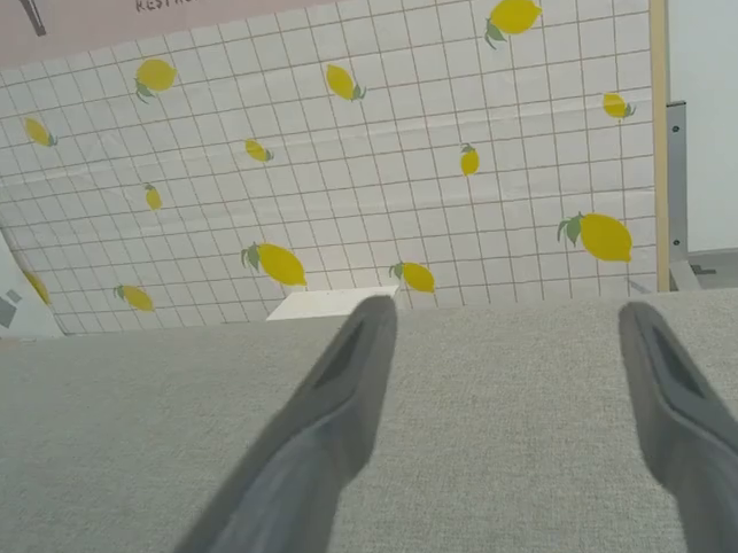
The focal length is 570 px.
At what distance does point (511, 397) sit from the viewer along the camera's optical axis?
316 millimetres

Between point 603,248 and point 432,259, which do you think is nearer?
point 603,248

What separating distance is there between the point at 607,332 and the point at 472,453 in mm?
136

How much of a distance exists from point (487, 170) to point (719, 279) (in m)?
0.474

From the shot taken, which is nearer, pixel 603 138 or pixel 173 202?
pixel 603 138

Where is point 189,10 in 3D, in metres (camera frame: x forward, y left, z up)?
(0.862, 0.251, 0.381)

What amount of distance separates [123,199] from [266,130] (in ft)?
1.031

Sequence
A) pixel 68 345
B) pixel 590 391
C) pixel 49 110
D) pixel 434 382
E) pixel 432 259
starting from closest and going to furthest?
pixel 590 391 < pixel 434 382 < pixel 68 345 < pixel 432 259 < pixel 49 110

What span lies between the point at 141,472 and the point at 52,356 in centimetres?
25.3

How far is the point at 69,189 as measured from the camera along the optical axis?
109.0 centimetres

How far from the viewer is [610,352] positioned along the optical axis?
0.331m

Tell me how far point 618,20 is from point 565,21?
67mm

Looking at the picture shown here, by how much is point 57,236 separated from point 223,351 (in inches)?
32.76

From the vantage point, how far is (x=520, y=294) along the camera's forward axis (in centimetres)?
88.4

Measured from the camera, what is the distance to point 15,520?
0.339 meters

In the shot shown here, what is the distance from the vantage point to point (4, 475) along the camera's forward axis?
38.4cm

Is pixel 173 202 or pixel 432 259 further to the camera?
pixel 173 202

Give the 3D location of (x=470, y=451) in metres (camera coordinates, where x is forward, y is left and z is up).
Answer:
(0.287, -0.052, -0.090)

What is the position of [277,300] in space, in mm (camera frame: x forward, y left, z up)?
(1057, 156, -42)

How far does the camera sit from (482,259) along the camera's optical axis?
884mm

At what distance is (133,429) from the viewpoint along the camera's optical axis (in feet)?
1.281

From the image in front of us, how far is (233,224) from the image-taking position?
1013 mm

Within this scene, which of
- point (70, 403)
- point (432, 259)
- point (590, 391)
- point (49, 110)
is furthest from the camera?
point (49, 110)
